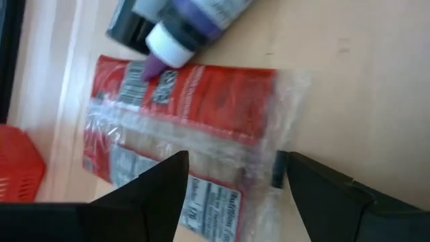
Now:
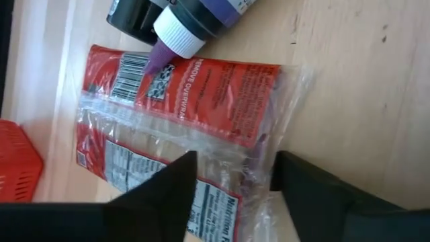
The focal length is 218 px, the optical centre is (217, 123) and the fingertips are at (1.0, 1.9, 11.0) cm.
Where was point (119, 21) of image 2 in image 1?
[118, 35]
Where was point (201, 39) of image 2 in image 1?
[191, 50]
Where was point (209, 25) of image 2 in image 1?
[197, 38]
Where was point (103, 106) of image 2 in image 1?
[110, 112]
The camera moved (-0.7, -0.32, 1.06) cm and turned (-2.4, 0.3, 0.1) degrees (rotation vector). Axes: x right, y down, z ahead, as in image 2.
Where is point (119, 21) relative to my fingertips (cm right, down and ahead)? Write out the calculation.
Match in image 1: (118, 35)
Lens distortion: small
Without the rotation = (118, 35) rotated by (2.4, -0.3, -0.1) degrees = (115, 24)
Disparity in x = 115 − 119 = -4 px, too small to triangulate
Depth ≈ 11.7 cm
Right of the camera = (x − centre x) × depth / focal length = (119 − 217) × 11.7 / 218 = -5.3 cm
Down from the camera = (y − centre y) × depth / focal length = (21 − 123) × 11.7 / 218 = -5.5 cm
Offset = (right, down, depth) − fingertips = (-5.3, -5.5, 11.7) − (1.0, 1.9, 11.0) = (-6.3, -7.4, 0.7) cm
Between the fingers? no
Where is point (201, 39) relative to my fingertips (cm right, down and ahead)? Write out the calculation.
Match in image 1: (191, 50)
Lens distortion: small
Without the rotation = (191, 50) rotated by (2.4, -0.3, -0.1) degrees = (189, 40)
Disparity in x = 189 − 201 = -12 px
Pixels from centre = 189 − 217 = -28 px
Depth = (focal length × move right − pixels from centre × move ahead) / disparity = (218 × (-0.7) − (-28) × 1.06) / (-12) = (-152.6 − (-29.68)) / (-12) = -122.92 / (-12) = 10.2 cm
Right of the camera = (x − centre x) × depth / focal length = (201 − 217) × 10.2 / 218 = -0.7 cm
Down from the camera = (y − centre y) × depth / focal length = (39 − 123) × 10.2 / 218 = -3.9 cm
Offset = (right, down, depth) − fingertips = (-0.7, -3.9, 10.2) − (1.0, 1.9, 11.0) = (-1.7, -5.8, -0.8) cm
Between the fingers? no
